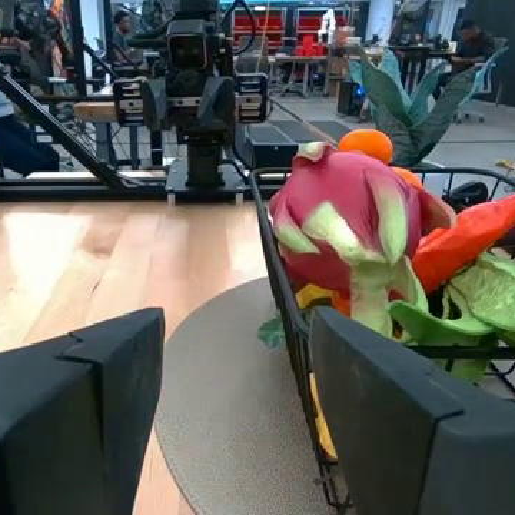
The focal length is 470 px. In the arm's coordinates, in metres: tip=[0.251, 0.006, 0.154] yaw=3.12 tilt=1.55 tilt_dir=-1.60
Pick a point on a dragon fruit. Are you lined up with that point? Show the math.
Dragon fruit: at (352, 219)
Where the gripper would land, going straight down: below the picture
Offset right in the picture ≈ 0.074 m
Offset up in the picture ≈ 0.138 m
Picture right, in the arm's axes = (cos(yaw), sin(yaw)) = (cos(3.12), sin(3.12)) = (-1.000, 0.022)
Picture up, in the arm's axes = (-sin(yaw), cos(yaw)) = (-0.022, -1.000)
Move = offset right × picture right + offset up × picture up = 0.074 × (-1.000, 0.022) + 0.138 × (-0.022, -1.000) = (-0.077, -0.136) m
Target = tip + move = (0.251, 0.006) + (-0.077, -0.136) = (0.174, -0.130) m
Length of the move = √((-0.077)² + (-0.136)²) = 0.156 m
Lined up (within 0.02 m)? 0.156 ≥ 0.02, so no
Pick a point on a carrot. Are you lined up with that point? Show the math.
Carrot: at (451, 248)
Where the gripper would land, going straight down: below the picture
Offset right in the picture ≈ 0.148 m
Offset up in the picture ≈ 0.170 m
Picture right, in the arm's axes = (cos(yaw), sin(yaw)) = (cos(3.12), sin(3.12)) = (-1.000, 0.022)
Picture up, in the arm's axes = (-sin(yaw), cos(yaw)) = (-0.022, -1.000)
Move = offset right × picture right + offset up × picture up = 0.148 × (-1.000, 0.022) + 0.170 × (-0.022, -1.000) = (-0.152, -0.167) m
Target = tip + move = (0.251, 0.006) + (-0.152, -0.167) = (0.099, -0.161) m
Length of the move = √((-0.152)² + (-0.167)²) = 0.226 m
Lined up (within 0.02 m)? 0.226 ≥ 0.02, so no
